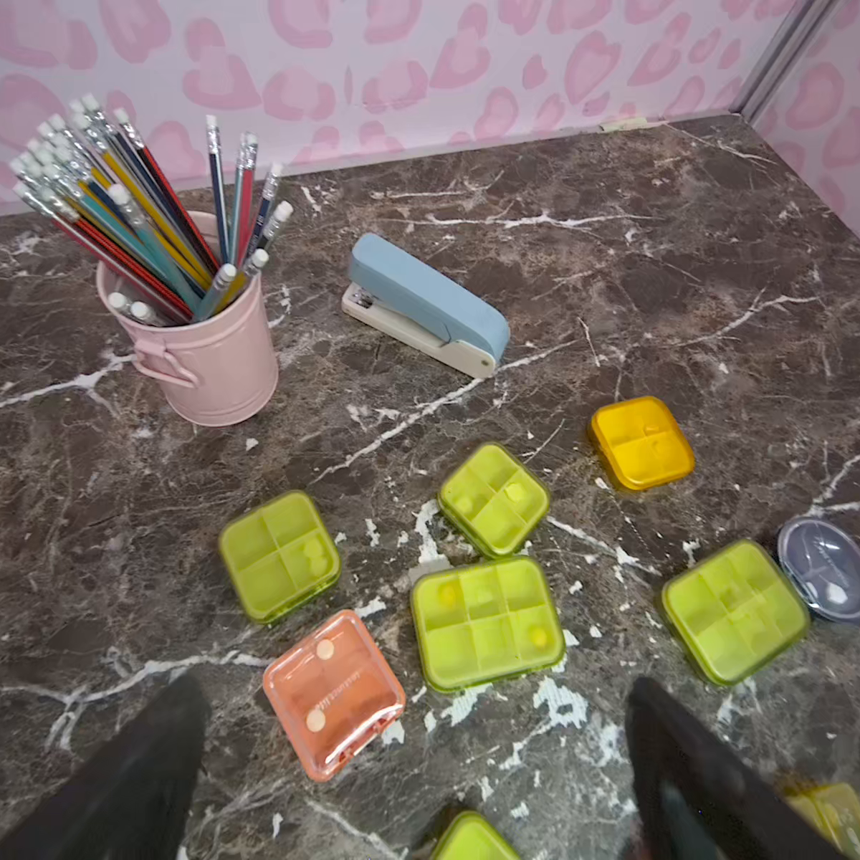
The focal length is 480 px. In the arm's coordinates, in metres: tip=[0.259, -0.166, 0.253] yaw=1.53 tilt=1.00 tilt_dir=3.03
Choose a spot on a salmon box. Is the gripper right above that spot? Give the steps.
Salmon box: at (332, 691)
Where the gripper would land: (370, 720)
Error right in the picture ~ -0.024 m
Error up in the picture ~ 0.014 m
Picture right, in the arm's axes = (cos(yaw), sin(yaw)) = (cos(1.53), sin(1.53)) = (0.041, 0.999)
Picture up, in the arm's axes = (-sin(yaw), cos(yaw)) = (-0.999, 0.041)
Move = error right * picture right + error up * picture up = -0.024 * (0.041, 0.999) + 0.014 * (-0.999, 0.041) = (-0.015, -0.023) m
New position = tip + move = (0.259, -0.166) + (-0.015, -0.023) = (0.244, -0.189) m
Length of the move = sqrt((-0.015)**2 + (-0.023)**2) = 0.027 m
Lined up (within 0.02 m)? 0.027 >= 0.02, so no
